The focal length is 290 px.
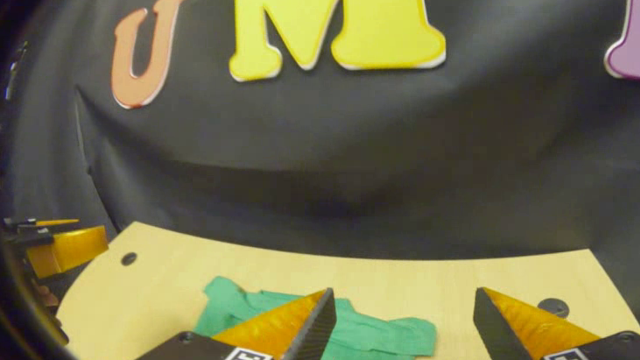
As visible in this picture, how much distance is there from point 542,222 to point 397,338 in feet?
1.039

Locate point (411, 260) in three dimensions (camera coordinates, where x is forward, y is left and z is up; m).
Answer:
(0.490, -0.164, -0.174)

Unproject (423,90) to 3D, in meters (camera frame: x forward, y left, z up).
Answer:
(0.322, -0.125, 0.130)

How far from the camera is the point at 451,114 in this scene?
0.325 meters

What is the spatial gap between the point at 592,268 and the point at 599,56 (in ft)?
1.345

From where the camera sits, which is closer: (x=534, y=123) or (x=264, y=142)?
(x=534, y=123)

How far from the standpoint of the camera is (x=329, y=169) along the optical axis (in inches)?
17.48

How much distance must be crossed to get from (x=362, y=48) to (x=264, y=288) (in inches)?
17.14

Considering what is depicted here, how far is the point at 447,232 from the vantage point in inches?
16.97

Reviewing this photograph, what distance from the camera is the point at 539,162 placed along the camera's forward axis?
1.009 ft

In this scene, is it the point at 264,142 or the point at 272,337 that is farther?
the point at 264,142

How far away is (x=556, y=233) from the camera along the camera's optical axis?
35.1 centimetres

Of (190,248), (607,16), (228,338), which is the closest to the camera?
(228,338)

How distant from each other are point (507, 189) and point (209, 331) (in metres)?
0.521

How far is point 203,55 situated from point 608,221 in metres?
0.799

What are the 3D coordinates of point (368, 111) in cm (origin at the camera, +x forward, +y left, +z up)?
(36.8, -6.2, 10.5)

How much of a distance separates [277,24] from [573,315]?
2.140 ft

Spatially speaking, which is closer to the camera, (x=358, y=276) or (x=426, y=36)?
(x=426, y=36)

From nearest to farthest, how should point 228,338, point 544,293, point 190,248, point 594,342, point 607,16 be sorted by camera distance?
point 594,342 → point 228,338 → point 607,16 → point 544,293 → point 190,248

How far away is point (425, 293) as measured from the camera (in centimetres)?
37.4

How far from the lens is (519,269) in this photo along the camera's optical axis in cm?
36.4

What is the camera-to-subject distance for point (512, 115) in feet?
0.951

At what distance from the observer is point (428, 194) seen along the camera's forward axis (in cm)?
40.5
